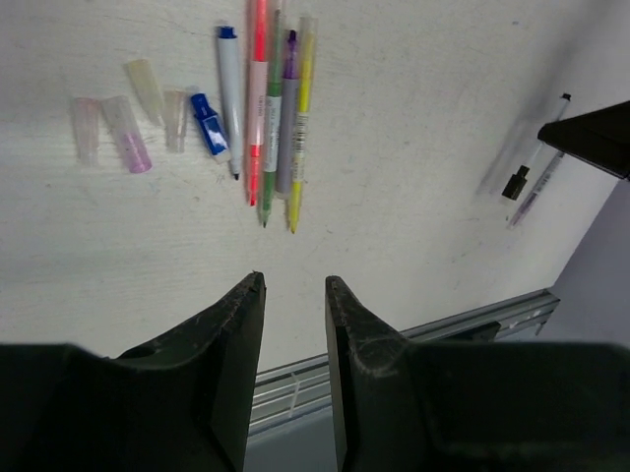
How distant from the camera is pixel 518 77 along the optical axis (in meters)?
0.346

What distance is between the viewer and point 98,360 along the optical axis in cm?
4.0

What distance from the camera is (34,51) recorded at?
0.557ft

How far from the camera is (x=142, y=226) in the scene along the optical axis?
0.782ft

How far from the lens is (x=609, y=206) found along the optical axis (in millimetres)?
647

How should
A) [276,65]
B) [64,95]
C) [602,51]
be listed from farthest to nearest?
[602,51], [276,65], [64,95]

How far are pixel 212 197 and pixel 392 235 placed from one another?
0.189m

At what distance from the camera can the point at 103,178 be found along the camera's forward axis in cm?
21.2

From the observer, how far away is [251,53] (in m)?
0.214

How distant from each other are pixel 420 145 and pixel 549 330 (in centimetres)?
63.9

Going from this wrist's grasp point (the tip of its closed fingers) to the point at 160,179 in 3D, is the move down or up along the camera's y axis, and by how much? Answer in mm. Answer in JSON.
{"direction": "up", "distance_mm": 53}

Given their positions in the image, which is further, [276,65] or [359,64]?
[359,64]

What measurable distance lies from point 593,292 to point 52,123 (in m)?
0.825

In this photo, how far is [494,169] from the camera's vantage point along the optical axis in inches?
15.89

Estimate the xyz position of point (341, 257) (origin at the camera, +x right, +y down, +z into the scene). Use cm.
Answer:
(3.0, 1.6, 35.0)

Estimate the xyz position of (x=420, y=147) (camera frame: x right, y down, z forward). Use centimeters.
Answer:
(9.7, -7.8, 32.9)

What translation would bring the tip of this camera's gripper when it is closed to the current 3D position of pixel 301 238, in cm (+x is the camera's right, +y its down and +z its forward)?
(0.1, -1.8, 16.4)

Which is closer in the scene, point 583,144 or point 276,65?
point 276,65

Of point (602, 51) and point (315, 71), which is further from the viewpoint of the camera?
point (602, 51)

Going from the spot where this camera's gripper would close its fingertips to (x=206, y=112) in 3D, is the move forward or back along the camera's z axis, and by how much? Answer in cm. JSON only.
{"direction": "forward", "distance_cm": 6.3}

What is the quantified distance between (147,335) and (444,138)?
29.3 cm

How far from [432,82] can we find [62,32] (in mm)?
244

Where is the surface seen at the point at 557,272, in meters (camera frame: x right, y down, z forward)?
(0.437, 0.058, 0.669)

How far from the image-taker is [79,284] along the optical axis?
0.237 m

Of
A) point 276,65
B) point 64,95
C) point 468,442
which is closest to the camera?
point 468,442

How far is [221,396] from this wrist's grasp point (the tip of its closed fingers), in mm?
74
